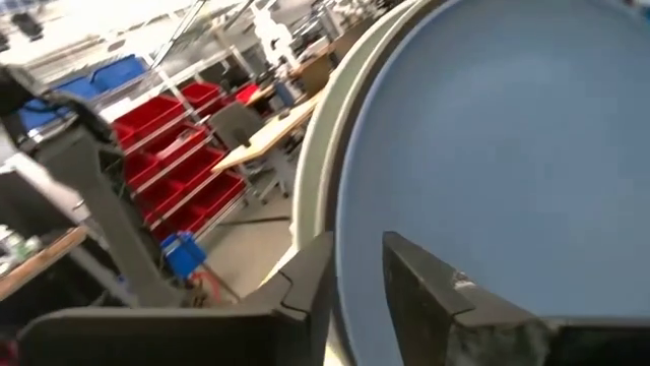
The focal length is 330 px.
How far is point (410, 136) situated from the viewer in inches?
6.58

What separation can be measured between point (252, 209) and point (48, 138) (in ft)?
9.987

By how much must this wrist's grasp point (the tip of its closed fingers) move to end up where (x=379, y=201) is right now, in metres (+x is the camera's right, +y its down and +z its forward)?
(0.014, -0.010, 0.049)

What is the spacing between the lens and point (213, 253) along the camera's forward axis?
9.909 feet

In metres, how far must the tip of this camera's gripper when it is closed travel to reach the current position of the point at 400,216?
0.058

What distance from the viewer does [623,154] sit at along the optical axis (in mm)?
184

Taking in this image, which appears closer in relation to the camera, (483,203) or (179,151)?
(483,203)

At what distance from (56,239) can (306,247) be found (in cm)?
207.8

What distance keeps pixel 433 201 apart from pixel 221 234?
11.105 feet

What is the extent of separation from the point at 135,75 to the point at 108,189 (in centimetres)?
287.2

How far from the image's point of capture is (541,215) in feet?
0.593

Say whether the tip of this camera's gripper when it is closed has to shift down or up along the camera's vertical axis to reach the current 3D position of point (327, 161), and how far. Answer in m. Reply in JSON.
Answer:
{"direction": "up", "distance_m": 0.029}

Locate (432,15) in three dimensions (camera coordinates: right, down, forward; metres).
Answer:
(0.052, -0.083, 0.161)

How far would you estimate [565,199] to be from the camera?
183 millimetres

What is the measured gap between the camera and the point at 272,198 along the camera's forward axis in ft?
10.740

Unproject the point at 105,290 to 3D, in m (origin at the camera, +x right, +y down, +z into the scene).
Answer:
(-1.559, 0.743, 2.277)

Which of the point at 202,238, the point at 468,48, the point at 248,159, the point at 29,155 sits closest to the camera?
the point at 468,48

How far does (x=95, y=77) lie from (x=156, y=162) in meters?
0.781

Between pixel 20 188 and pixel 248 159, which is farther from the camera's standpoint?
pixel 20 188

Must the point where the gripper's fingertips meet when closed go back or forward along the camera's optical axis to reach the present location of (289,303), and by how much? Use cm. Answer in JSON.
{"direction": "back", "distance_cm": 5.0}

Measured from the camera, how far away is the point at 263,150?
1.917 meters

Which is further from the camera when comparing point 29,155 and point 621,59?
point 29,155

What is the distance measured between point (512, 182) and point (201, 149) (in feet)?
10.957

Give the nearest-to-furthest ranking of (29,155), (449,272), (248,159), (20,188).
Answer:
(449,272) < (29,155) < (248,159) < (20,188)

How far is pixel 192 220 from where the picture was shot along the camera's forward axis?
9.906 ft

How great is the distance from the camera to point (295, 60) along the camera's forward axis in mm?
3037

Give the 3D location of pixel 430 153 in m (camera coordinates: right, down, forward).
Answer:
(0.053, -0.016, 0.169)
